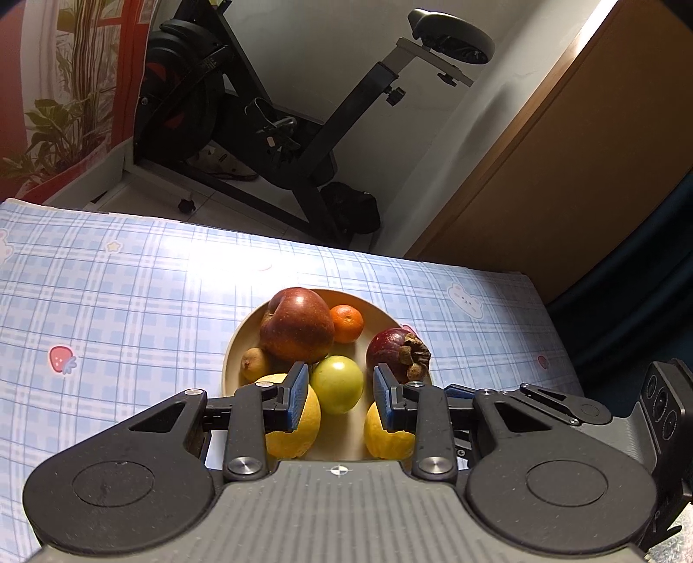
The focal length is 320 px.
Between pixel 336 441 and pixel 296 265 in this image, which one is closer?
pixel 336 441

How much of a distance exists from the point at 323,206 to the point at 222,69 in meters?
0.513

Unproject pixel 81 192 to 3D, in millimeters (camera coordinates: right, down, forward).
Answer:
(-692, -267, 605)

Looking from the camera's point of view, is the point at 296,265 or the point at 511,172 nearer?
the point at 296,265

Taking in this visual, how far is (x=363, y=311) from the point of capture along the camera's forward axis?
1.032 feet

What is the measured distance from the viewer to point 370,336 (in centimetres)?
31.0

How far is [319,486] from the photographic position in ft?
0.180

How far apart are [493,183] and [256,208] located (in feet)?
2.638

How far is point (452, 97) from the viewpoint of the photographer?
811 millimetres

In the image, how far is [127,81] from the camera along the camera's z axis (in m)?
0.536

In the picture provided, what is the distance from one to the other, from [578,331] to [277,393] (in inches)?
26.62

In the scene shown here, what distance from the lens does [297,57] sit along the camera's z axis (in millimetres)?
807

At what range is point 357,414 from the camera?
26.5cm

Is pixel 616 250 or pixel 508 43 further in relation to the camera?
pixel 508 43

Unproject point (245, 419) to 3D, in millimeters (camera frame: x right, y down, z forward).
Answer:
(-27, 33, 79)

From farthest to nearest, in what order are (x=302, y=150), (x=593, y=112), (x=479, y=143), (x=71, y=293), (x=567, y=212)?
(x=302, y=150) → (x=479, y=143) → (x=567, y=212) → (x=593, y=112) → (x=71, y=293)

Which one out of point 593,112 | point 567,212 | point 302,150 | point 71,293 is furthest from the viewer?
point 302,150

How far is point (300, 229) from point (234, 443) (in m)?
1.025

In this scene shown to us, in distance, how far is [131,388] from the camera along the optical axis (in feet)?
0.653

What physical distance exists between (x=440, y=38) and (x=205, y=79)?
0.584 m

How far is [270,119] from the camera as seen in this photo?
62.6 cm

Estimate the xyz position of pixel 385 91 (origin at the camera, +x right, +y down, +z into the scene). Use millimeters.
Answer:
(90, -469, 644)

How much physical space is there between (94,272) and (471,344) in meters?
0.420
